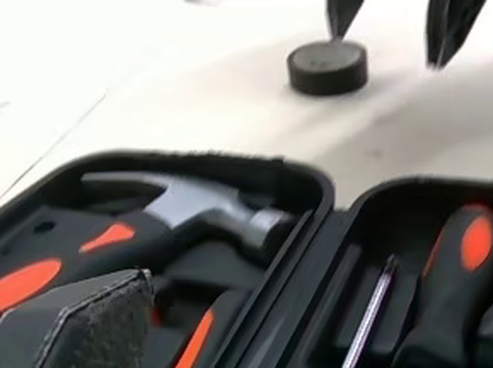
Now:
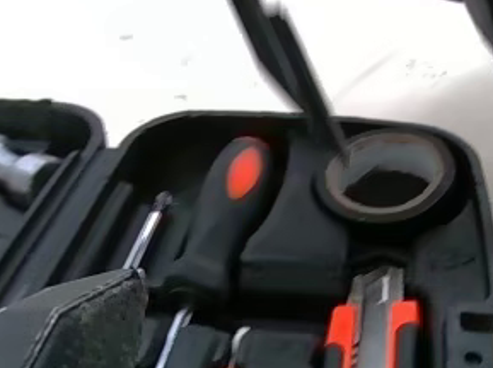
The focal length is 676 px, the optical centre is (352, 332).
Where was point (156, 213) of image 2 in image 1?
[386, 277]
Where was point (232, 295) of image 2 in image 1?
out of view
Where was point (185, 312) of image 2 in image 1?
out of view
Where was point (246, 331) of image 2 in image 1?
out of view
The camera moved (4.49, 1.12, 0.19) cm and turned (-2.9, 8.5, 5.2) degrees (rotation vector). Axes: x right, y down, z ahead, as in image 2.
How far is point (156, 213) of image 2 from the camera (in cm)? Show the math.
Match in image 1: (386, 277)
Lens distortion: small
Without the rotation = (386, 277) rotated by (2.9, -8.5, -5.2) degrees = (279, 244)
Shift in x = 279 − 156 = 123 px
Pixels from centre = 279 − 352 = -73 px
Depth = (focal length × move right − pixels from centre × move ahead) ÷ shift = (676 × 4.49 − (-73) × 0.19) ÷ 123 = (3035.24 − (-13.87)) ÷ 123 = 3049.11 ÷ 123 = 24.8 cm
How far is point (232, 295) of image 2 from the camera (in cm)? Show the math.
Match in image 1: out of view, so can't triangulate
Depth by eye ≈ 22.1 cm
